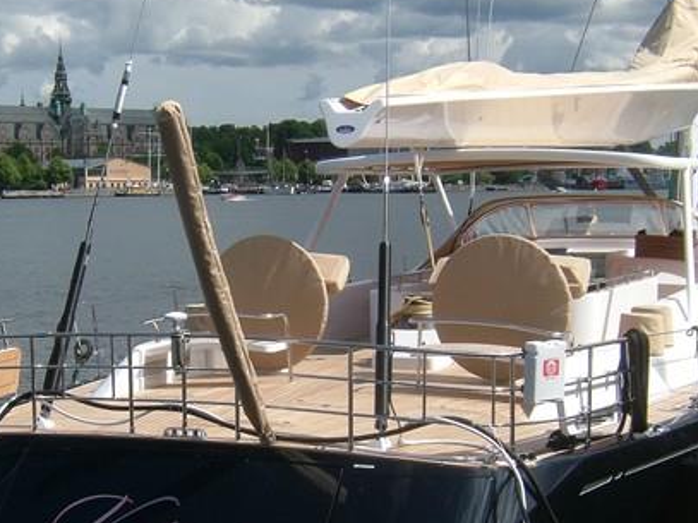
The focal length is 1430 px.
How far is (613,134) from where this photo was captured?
36.9 feet

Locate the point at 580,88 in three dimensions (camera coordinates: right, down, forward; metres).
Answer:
(1.74, -1.30, 11.08)

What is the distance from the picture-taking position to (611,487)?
8479 millimetres

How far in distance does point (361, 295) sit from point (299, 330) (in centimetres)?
215

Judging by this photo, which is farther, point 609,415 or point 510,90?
point 510,90

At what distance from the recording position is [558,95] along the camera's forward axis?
1088 cm

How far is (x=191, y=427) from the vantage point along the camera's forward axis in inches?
307

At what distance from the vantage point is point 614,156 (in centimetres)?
1083

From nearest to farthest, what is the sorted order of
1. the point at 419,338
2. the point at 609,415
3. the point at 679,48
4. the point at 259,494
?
the point at 259,494, the point at 609,415, the point at 419,338, the point at 679,48

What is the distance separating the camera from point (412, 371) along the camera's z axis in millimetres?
9719

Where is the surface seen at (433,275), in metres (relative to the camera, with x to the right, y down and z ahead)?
(0.73, 0.12, 12.65)

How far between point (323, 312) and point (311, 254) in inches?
50.0

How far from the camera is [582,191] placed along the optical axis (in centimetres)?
1392

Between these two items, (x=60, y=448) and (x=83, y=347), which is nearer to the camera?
(x=60, y=448)

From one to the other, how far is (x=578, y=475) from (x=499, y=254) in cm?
178

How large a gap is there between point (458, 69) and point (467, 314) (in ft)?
9.53

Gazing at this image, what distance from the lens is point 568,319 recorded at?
9.21 metres

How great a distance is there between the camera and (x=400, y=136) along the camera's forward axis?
10572 millimetres

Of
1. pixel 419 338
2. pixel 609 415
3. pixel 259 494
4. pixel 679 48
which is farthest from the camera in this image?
pixel 679 48

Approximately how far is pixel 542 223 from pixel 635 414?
5.90 meters

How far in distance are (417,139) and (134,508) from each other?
14.2 feet

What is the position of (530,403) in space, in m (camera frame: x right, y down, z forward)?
(0.94, 0.74, 7.49)

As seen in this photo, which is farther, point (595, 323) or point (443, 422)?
point (595, 323)
